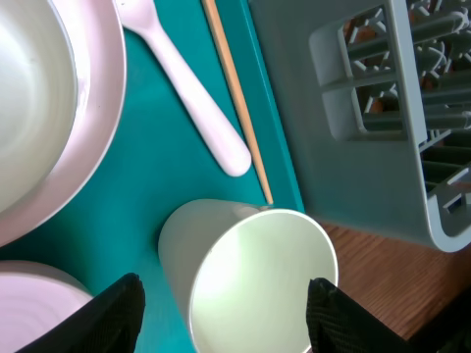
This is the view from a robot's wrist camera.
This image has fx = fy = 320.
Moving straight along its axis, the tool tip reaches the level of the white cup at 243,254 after 8.6 cm.
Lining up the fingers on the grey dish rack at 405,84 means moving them 7.9 cm to the right and 4.8 cm up.
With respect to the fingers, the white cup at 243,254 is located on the right.
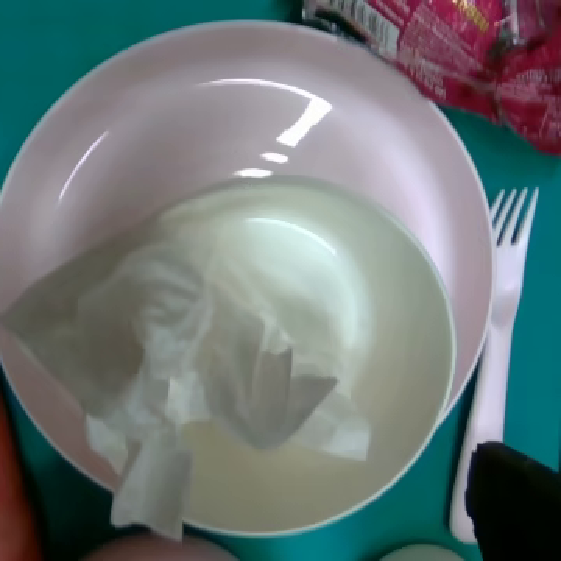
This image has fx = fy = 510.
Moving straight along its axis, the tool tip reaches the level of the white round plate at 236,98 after 12.1 cm.
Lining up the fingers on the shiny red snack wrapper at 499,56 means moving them 10.2 cm to the right and 6.5 cm up.
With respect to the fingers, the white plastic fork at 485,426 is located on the right.
